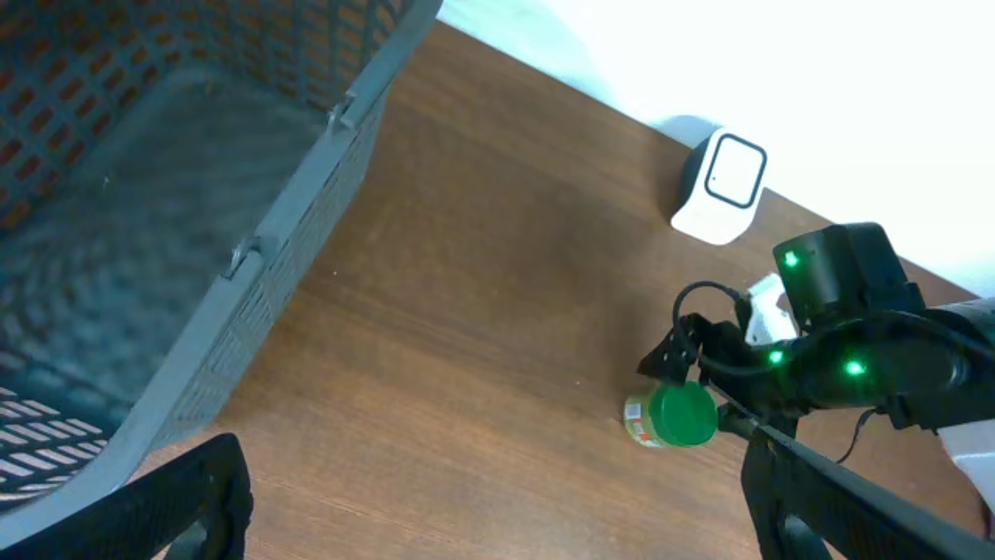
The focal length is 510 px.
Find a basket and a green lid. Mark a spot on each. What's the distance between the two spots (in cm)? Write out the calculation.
Basket: at (195, 108), depth ~ 54.7 cm
Green lid: at (681, 405), depth ~ 46.3 cm
Gap across the image ~ 58.5 cm
Depth gap = 54.7 - 46.3 = 8.4 cm
Distance = sqrt(gap across the image**2 + depth gap**2) = sqrt(58.5**2 + 8.4**2) = 59.1 cm
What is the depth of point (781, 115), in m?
0.66
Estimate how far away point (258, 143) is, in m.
0.55
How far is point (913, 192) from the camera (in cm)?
68.7
